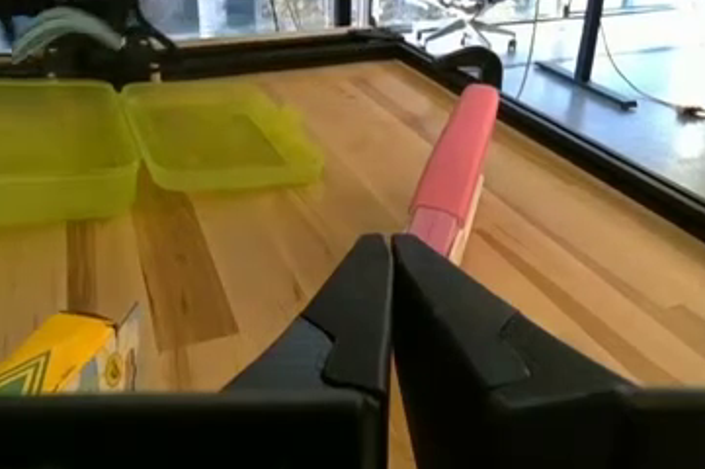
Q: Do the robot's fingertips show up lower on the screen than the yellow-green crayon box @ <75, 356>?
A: No.
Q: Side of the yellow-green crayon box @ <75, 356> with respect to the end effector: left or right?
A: Hmm, left.
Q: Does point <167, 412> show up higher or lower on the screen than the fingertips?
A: Point <167, 412> is lower in the 2D image.
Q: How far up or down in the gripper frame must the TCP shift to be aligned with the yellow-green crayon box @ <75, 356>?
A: It's 3.6 inches down.
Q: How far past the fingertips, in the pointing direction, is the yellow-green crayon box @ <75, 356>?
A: 3.5 inches or so.
